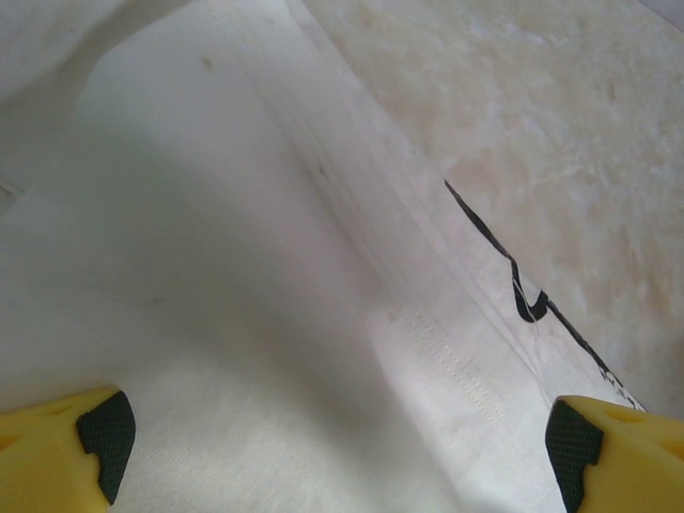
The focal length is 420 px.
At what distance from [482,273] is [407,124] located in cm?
6.5

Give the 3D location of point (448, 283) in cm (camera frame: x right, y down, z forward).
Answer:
(4.1, 0.9, 15.4)

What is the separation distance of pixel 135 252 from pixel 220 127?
43mm

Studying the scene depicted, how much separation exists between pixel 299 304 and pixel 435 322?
52mm

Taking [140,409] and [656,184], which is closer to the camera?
[140,409]

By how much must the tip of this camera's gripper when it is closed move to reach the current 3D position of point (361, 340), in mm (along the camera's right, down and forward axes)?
(8, -8, 43)

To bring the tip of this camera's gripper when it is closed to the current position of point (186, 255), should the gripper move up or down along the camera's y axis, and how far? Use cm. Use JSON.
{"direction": "up", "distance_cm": 3.5}

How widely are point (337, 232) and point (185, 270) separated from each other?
0.05 metres

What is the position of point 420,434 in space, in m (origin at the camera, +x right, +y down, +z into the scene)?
(0.029, 0.059, 0.141)

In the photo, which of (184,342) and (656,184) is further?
(656,184)

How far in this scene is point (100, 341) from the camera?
0.10 metres

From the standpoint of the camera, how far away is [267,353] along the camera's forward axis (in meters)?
0.12

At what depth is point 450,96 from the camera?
18.1 cm

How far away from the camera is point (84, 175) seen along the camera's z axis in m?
0.10

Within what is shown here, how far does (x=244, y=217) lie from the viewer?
4.81 inches

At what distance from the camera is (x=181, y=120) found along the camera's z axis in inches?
4.54

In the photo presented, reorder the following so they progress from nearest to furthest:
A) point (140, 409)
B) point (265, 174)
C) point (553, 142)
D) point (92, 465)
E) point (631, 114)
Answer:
point (92, 465) → point (140, 409) → point (265, 174) → point (553, 142) → point (631, 114)

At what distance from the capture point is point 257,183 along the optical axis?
0.13m

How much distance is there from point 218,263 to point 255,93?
54 millimetres

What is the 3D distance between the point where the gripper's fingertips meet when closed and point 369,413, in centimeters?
4.5

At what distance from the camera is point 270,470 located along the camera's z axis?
0.12m

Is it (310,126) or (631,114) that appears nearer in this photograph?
(310,126)

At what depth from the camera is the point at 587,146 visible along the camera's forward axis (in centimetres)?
24.6

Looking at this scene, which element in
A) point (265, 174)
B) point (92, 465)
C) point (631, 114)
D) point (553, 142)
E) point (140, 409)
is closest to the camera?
point (92, 465)

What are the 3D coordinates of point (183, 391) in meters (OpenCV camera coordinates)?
(-0.040, 0.035, 0.111)

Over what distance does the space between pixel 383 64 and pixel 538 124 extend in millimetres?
104

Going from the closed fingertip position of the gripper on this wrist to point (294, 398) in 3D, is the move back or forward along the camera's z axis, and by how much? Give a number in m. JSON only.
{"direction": "forward", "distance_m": 0.032}
